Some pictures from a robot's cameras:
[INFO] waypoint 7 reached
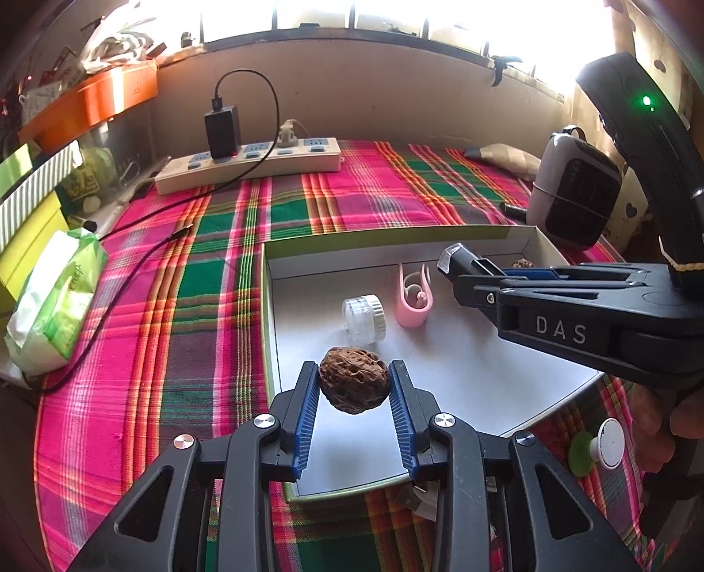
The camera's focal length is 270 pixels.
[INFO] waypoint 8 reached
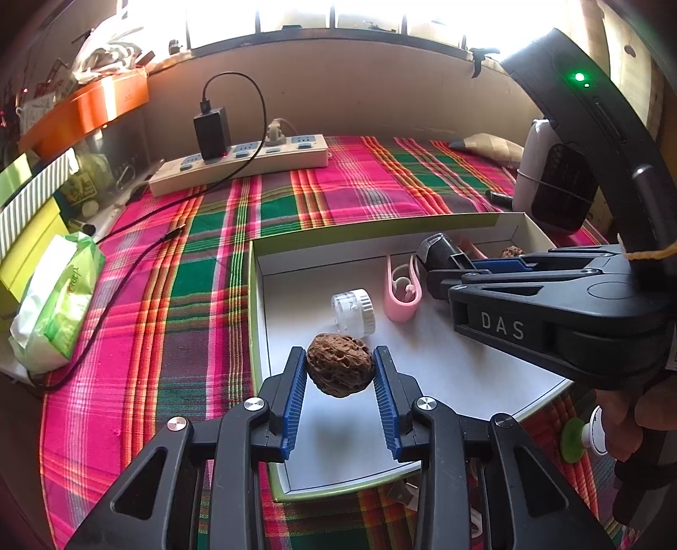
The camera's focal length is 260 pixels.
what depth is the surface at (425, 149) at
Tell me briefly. 39.0 centimeters, roughly.
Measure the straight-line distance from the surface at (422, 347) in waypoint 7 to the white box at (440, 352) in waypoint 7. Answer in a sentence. It comes to 1.2 centimeters.
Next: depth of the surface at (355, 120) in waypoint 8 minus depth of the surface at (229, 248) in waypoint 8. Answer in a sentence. The surface at (355, 120) in waypoint 8 is farther by 23.3 centimeters.
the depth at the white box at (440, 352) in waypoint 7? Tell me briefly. Roughly 15.9 centimeters from the viewpoint.
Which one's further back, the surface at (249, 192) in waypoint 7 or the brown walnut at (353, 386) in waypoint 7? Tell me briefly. Farther: the surface at (249, 192) in waypoint 7
